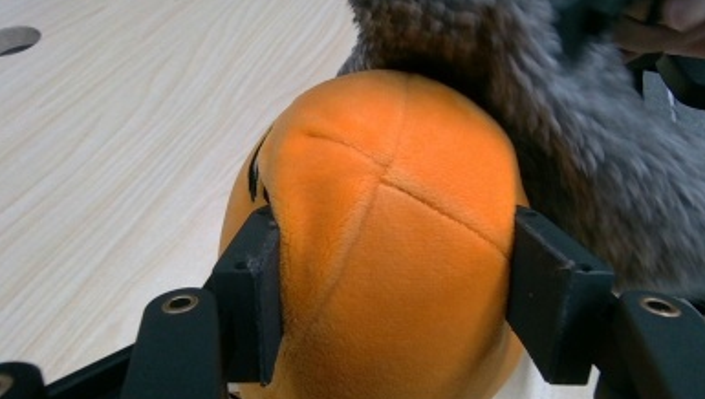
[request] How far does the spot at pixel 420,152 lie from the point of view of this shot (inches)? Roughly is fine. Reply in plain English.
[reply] That's 3 inches.
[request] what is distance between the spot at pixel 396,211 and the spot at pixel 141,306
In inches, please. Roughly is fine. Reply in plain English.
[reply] roughly 7 inches
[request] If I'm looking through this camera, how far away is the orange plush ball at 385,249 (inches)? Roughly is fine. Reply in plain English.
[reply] 3 inches.
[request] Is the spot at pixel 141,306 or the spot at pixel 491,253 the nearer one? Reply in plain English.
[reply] The closer one is the spot at pixel 491,253.
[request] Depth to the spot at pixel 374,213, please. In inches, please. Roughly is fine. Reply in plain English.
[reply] The spot at pixel 374,213 sits about 3 inches away.
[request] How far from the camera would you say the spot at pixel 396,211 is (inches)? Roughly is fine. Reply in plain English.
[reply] 3 inches, roughly.
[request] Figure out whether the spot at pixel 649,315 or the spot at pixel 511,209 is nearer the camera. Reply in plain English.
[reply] The nearer one is the spot at pixel 649,315.
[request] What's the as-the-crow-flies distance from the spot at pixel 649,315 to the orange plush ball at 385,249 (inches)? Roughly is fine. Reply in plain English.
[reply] Estimated: 2 inches.
